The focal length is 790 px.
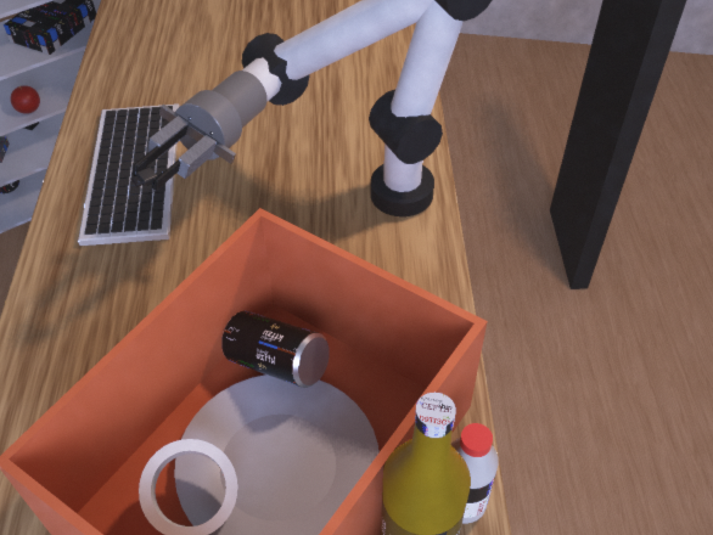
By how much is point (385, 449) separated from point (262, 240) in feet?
1.088

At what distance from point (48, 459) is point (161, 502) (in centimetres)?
15.0

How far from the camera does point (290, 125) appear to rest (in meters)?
1.296

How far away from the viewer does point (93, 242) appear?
1.121m

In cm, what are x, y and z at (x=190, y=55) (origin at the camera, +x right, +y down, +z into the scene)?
(-30.2, -38.6, 143.1)

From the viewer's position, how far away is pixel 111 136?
125.9cm

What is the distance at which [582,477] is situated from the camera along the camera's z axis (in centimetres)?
187.6

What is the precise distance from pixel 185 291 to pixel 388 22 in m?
0.421

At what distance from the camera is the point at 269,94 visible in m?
1.075

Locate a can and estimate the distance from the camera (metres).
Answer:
[275,348], 0.903 metres

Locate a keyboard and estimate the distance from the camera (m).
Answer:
(113,187), 1.181 m

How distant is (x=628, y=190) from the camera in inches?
98.59

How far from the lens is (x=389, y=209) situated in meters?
1.146

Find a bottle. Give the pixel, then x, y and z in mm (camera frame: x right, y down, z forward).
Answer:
(424, 500), at (56, 194, 657)

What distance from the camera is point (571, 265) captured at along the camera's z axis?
7.314 ft

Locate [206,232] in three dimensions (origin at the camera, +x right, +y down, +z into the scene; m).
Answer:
(-0.219, -0.051, 1.141)

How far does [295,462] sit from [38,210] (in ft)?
1.923
